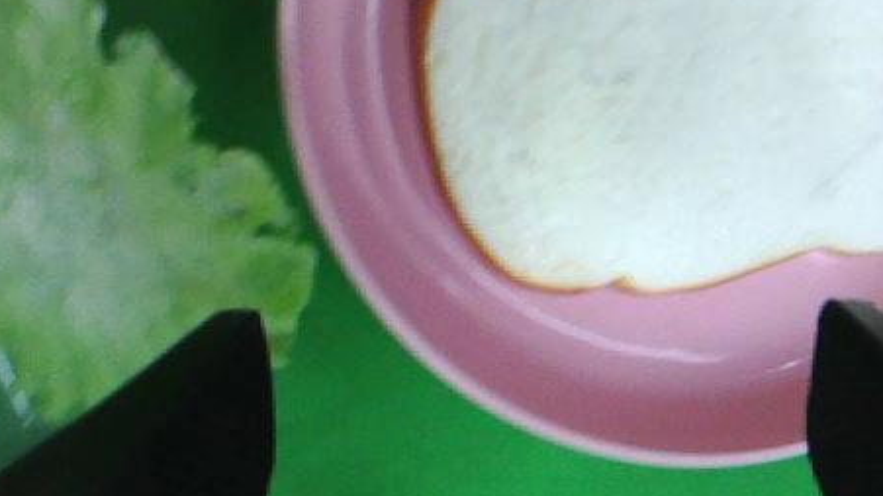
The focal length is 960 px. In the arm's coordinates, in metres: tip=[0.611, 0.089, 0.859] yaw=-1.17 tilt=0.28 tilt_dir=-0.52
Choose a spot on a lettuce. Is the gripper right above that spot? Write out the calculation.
Lettuce: at (83, 230)
Where the gripper would land: (422, 162)
Gap right in the image ~ -0.067 m
Gap up in the image ~ -0.002 m
Image right, in the arm's axes = (cos(yaw), sin(yaw)) = (cos(-1.17), sin(-1.17)) = (0.390, -0.921)
Image up, in the arm's axes = (-sin(yaw), cos(yaw)) = (0.921, 0.390)
Move = gap right * image right + gap up * image up = -0.067 * (0.390, -0.921) + (-0.002) * (0.921, 0.390) = (-0.028, 0.061) m
Goal = tip + move = (0.611, 0.089) + (-0.028, 0.061) = (0.583, 0.150) m
Distance to move = sqrt((-0.028)**2 + 0.061**2) = 0.067 m
Lined up (within 0.02 m)? 0.067 >= 0.02, so no
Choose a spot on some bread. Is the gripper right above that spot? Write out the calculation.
Bread: at (680, 75)
Where the gripper would land: (422, 162)
Gap right in the image ~ 0.060 m
Gap up in the image ~ 0.023 m
Image right, in the arm's axes = (cos(yaw), sin(yaw)) = (cos(-1.17), sin(-1.17)) = (0.390, -0.921)
Image up, in the arm's axes = (-sin(yaw), cos(yaw)) = (0.921, 0.390)
Move = gap right * image right + gap up * image up = 0.060 * (0.390, -0.921) + 0.023 * (0.921, 0.390) = (0.045, -0.046) m
Goal = tip + move = (0.611, 0.089) + (0.045, -0.046) = (0.656, 0.043) m
Distance to move = sqrt(0.045**2 + (-0.046)**2) = 0.064 m
Lined up (within 0.02 m)? 0.064 >= 0.02, so no
